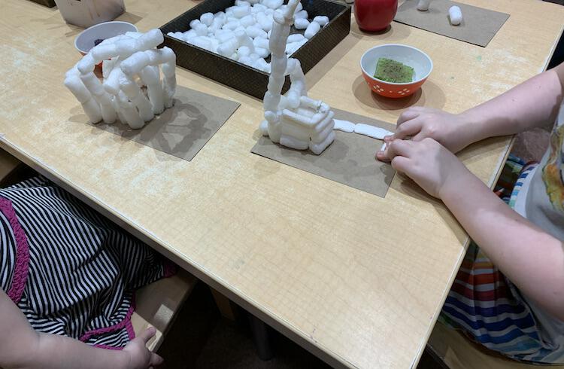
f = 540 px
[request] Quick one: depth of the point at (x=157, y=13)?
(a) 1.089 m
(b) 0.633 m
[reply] a
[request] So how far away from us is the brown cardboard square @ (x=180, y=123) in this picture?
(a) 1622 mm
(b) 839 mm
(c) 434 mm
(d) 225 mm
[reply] b
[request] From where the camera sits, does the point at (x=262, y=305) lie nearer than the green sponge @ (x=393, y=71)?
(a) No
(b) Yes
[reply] b
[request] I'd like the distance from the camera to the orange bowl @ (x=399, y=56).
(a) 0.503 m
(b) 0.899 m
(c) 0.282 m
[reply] b
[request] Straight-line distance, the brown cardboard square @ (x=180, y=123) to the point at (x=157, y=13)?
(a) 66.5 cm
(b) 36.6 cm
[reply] b
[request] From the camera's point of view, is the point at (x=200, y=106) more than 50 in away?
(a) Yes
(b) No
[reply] b
